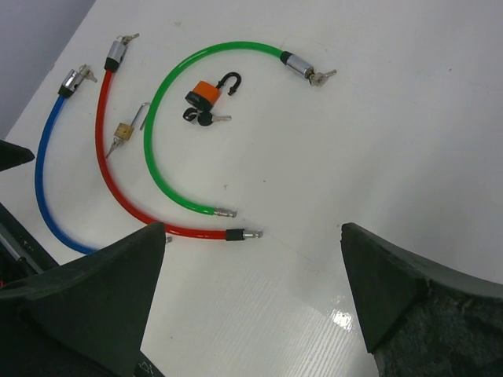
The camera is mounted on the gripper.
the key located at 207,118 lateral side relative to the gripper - left
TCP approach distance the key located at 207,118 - 12.8 inches
